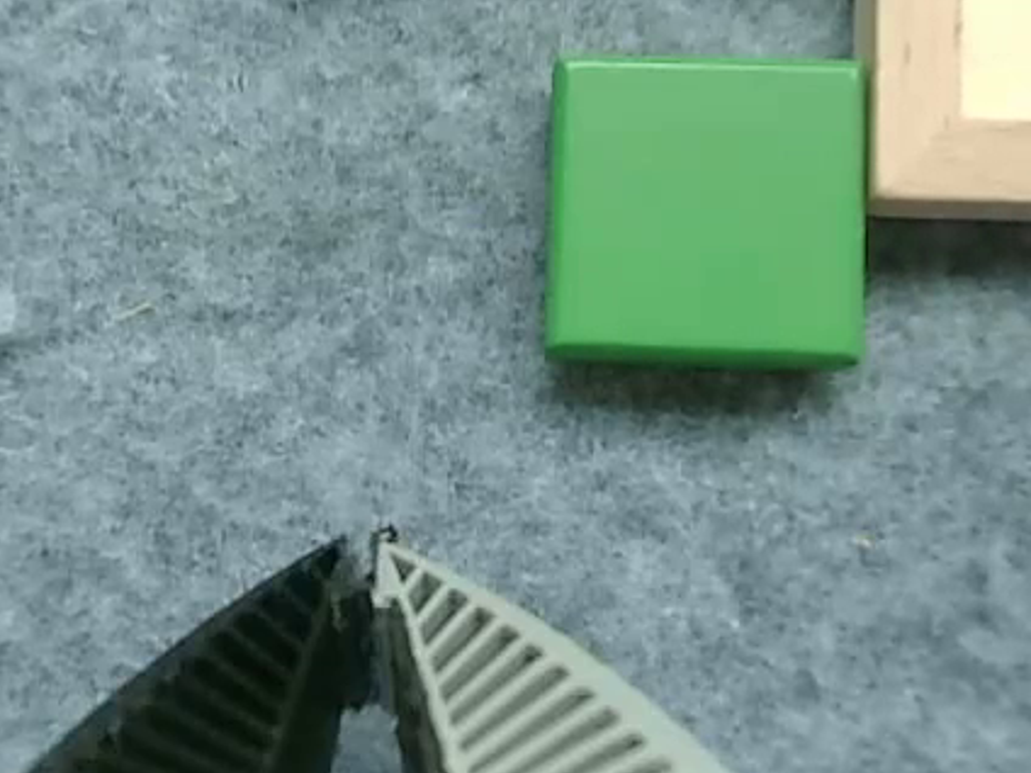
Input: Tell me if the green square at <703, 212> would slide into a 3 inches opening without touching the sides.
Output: Yes.
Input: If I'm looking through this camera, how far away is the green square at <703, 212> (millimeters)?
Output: 124 millimeters.
